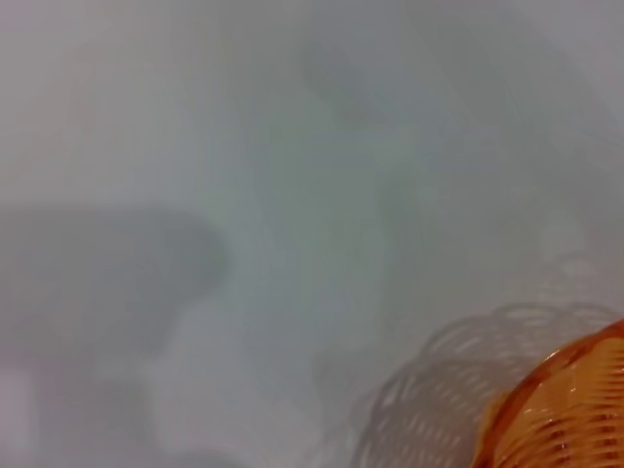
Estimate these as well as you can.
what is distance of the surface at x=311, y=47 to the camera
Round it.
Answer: 10 inches.
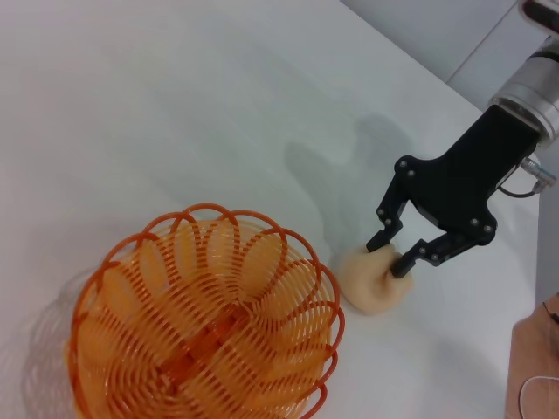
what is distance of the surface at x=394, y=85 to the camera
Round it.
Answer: 30 inches.
